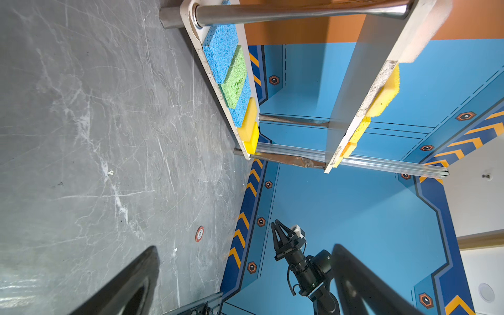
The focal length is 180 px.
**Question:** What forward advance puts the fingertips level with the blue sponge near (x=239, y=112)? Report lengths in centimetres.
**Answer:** Roughly 38.9 centimeters.

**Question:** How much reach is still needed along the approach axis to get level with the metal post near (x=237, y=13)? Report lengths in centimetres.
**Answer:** Roughly 23.6 centimeters.

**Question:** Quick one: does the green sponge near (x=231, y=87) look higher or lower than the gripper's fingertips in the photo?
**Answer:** Higher.

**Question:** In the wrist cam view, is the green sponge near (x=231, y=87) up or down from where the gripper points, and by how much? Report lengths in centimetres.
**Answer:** Up: 3.9 centimeters.

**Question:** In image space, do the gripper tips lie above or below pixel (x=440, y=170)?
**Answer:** Below.

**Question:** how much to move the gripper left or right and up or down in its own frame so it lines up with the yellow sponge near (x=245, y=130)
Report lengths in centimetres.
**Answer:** Right: 0.6 centimeters / down: 7.9 centimeters.

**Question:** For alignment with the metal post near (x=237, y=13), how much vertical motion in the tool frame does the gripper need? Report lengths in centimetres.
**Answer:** Up: 14.0 centimeters.

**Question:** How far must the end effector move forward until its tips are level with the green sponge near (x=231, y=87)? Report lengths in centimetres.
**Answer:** Roughly 33.8 centimeters.

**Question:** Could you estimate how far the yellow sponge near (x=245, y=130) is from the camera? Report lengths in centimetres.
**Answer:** Roughly 49.8 centimeters.

